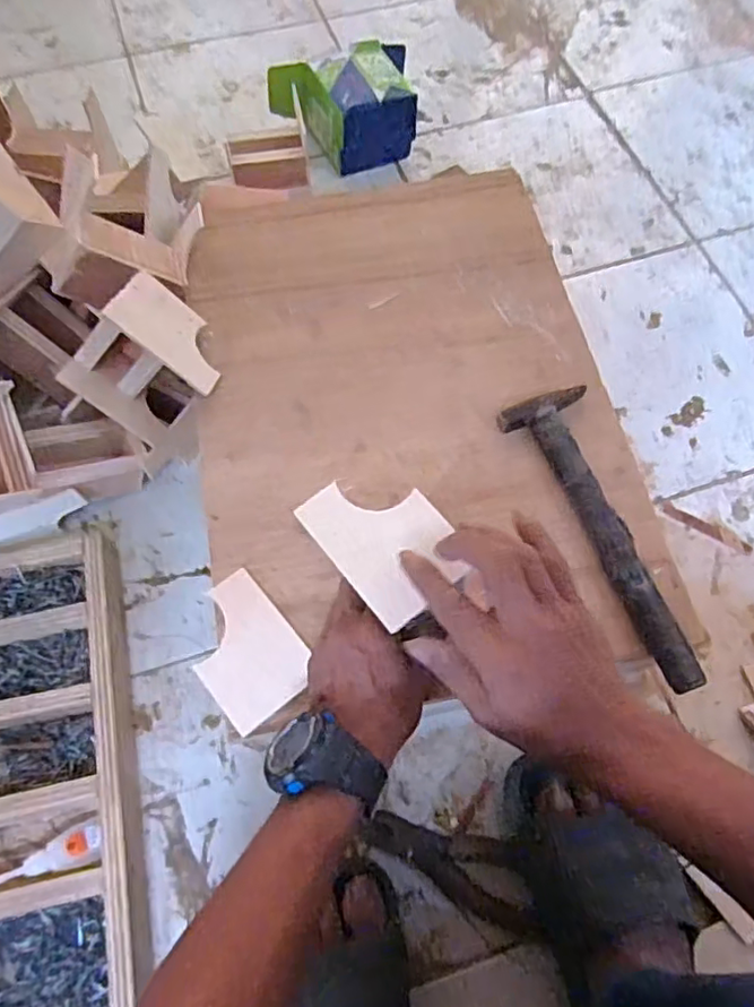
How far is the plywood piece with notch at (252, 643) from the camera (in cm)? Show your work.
Opposite edges: (211, 589), (294, 698)
True size across the line of sight ~ 9.9 cm
Size in pixels = sqrt((294 - 211)**2 + (698 - 589)**2) = 137 px
Focal length ~ 670 px
Distance from the camera = focal length * true size / size in pixels = 670 * 9.9 / 137 = 48.4 cm
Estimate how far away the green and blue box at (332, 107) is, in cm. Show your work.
Opposite edges: (269, 107), (417, 107)
True size across the line of sight ~ 19.5 cm
Size in pixels = 417 - 269 = 148 px
Distance from the camera = focal length * true size / size in pixels = 670 * 19.5 / 148 = 88.3 cm
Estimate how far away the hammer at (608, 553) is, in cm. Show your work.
Opposite edges: (552, 391), (677, 694)
True size across the line of sight ~ 24.9 cm
Size in pixels = sqrt((677 - 552)**2 + (694 - 391)**2) = 328 px
Distance from the camera = focal length * true size / size in pixels = 670 * 24.9 / 328 = 50.9 cm
